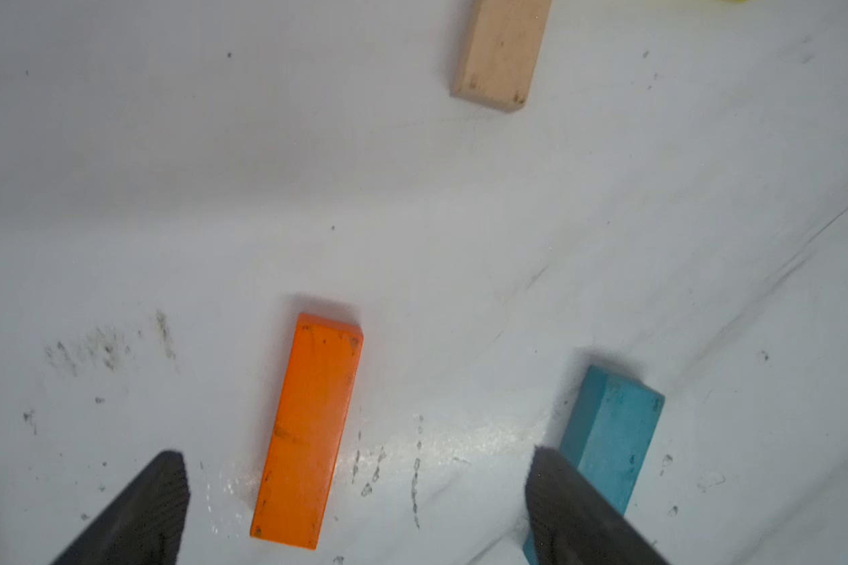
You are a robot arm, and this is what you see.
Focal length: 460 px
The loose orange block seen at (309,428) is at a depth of 189 millimeters.
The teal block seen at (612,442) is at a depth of 197 millimeters.
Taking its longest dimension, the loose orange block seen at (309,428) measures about 91 millimeters.
